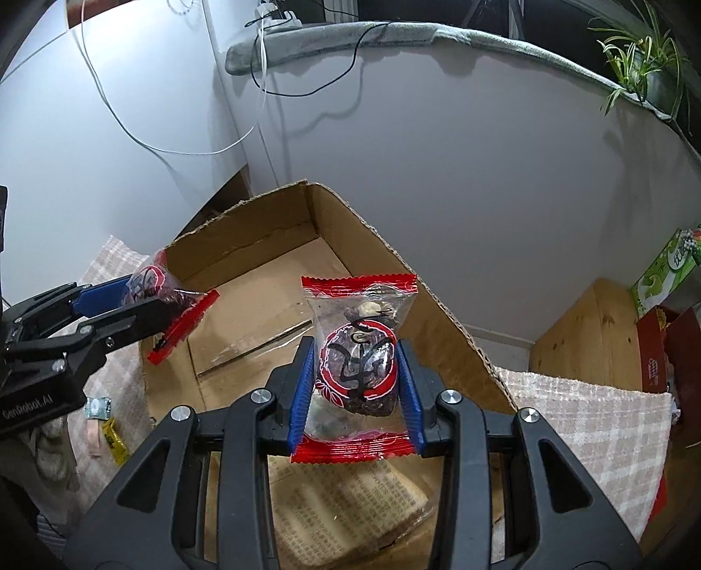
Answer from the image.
Prompt: Does the surface at (429, 119) appear deeper in the image than the surface at (408, 500)?
Response: yes

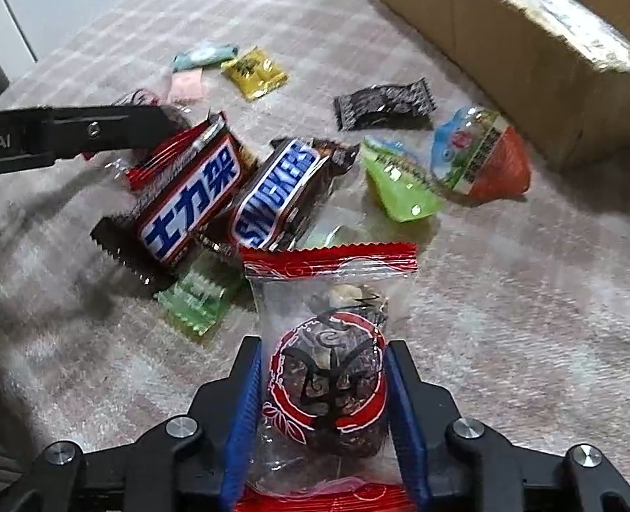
Prompt: Does the surface at (214, 117) appear deeper in the image than the surface at (473, 425)?
Response: yes

